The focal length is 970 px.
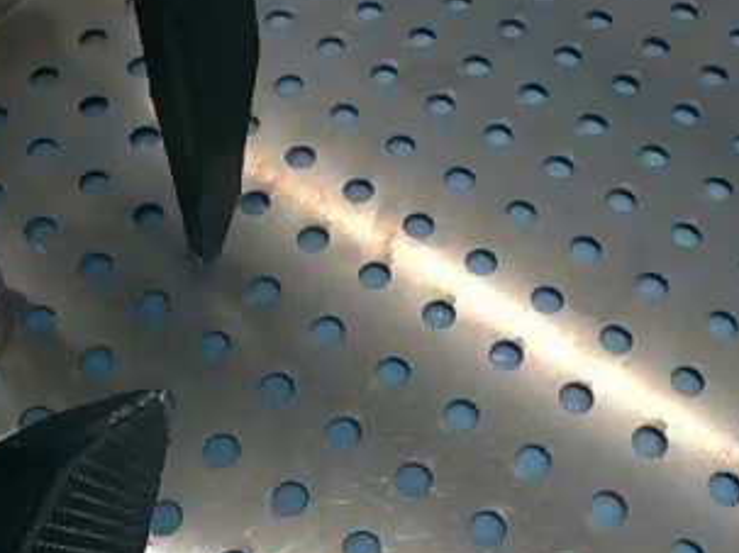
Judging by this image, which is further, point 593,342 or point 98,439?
point 593,342

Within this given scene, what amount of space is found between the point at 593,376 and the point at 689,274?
34 mm

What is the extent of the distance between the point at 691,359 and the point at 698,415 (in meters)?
0.012

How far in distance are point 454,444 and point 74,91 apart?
0.121 meters

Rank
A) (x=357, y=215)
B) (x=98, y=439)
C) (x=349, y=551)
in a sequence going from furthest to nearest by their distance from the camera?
(x=357, y=215)
(x=349, y=551)
(x=98, y=439)

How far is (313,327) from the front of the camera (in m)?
0.194

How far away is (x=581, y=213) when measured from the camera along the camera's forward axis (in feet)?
0.694

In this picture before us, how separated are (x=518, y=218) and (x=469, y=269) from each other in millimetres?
19

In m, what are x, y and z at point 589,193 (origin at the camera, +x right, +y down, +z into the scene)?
(0.049, -0.018, 0.214)

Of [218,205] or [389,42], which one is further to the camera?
[389,42]

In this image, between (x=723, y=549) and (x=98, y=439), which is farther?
(x=723, y=549)

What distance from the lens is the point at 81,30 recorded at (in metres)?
0.236

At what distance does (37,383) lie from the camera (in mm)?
185

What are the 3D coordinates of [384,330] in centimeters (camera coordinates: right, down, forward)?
(0.3, 1.1, 19.4)

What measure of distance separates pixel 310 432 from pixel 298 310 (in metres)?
0.027

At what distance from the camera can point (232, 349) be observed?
19.0 cm

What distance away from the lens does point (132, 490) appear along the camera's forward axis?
0.093m

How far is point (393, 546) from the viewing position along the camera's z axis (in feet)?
0.561

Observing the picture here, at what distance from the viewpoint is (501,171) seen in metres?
0.217

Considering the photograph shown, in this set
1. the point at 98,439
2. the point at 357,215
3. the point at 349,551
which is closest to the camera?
the point at 98,439

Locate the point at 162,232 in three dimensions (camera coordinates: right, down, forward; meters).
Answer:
(-0.043, -0.009, 0.204)

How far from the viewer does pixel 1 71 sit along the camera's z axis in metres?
0.228

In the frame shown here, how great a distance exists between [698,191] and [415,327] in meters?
0.074
